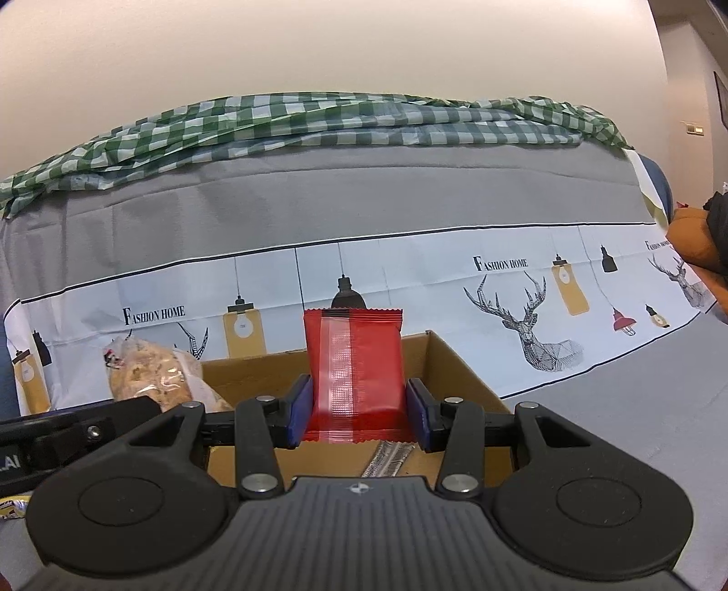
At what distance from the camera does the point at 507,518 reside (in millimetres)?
45

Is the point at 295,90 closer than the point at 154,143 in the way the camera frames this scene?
No

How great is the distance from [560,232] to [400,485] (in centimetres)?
74.6

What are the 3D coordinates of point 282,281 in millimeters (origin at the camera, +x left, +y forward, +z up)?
(121, 523, 37)

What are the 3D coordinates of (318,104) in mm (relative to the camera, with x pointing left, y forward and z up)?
(77, 545, 368)

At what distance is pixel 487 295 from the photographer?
22.41 inches

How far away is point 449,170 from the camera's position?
1.946ft

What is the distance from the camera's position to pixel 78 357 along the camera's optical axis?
0.442 m

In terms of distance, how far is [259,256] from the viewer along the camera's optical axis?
1.692 feet

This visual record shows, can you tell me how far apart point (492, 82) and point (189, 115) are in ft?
2.466

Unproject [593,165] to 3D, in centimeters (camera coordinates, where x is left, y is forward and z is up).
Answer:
(-62.9, 70.2, 37.5)

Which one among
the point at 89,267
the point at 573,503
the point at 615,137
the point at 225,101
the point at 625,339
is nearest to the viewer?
the point at 573,503

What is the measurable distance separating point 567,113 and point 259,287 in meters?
0.865

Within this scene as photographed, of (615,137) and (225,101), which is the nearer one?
(225,101)

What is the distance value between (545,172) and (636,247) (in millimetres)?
354

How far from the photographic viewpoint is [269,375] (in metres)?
0.342

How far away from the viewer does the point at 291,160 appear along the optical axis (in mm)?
521

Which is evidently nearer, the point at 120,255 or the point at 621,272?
the point at 120,255

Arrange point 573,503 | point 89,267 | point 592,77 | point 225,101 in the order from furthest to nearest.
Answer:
point 592,77 > point 225,101 > point 89,267 > point 573,503

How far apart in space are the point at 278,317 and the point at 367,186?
26.5 cm

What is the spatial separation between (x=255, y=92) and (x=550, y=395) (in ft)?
2.645

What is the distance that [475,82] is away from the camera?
2.306 ft

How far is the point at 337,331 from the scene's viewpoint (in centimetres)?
16.5
